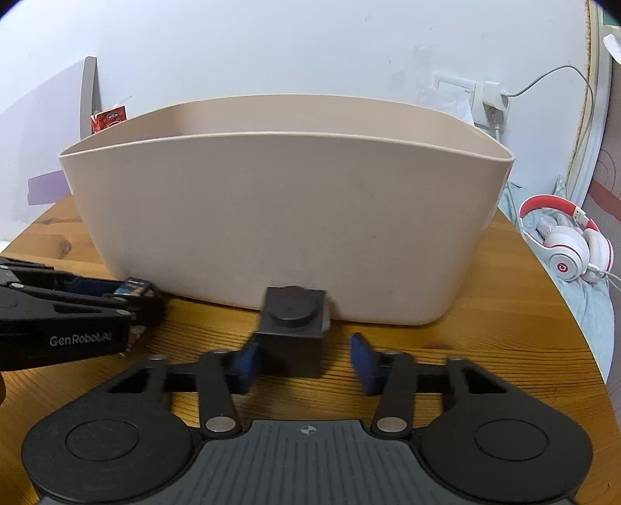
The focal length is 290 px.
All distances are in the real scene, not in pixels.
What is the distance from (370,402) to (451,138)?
0.22 m

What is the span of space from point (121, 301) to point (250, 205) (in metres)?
0.09

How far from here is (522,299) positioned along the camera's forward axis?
20.2 centimetres

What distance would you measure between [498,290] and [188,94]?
0.66 metres

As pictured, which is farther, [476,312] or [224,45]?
[224,45]

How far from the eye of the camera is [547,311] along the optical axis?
0.19 meters

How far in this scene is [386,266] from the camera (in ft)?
0.45

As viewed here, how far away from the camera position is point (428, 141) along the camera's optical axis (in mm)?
250

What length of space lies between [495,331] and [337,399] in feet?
0.42

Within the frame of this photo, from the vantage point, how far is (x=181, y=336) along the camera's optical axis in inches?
6.87

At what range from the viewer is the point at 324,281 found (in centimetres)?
15.0

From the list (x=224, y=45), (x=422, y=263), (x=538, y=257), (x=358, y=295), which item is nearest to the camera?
(x=422, y=263)

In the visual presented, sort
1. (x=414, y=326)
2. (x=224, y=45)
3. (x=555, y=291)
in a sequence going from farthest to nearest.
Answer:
(x=224, y=45) > (x=555, y=291) > (x=414, y=326)

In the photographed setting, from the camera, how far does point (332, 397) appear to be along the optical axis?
146mm

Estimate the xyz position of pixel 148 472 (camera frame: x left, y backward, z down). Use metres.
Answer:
(0.029, -0.038, 0.037)

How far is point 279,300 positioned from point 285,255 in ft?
0.07

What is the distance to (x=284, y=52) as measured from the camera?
0.44 metres

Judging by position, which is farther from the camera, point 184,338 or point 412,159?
point 184,338

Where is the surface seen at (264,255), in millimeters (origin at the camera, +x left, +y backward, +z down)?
(21, -144, -9)

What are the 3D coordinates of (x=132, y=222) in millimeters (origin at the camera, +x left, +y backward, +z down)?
(102, -146, -29)

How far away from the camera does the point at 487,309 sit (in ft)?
0.64

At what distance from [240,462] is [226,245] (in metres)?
0.11

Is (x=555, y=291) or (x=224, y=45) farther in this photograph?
(x=224, y=45)
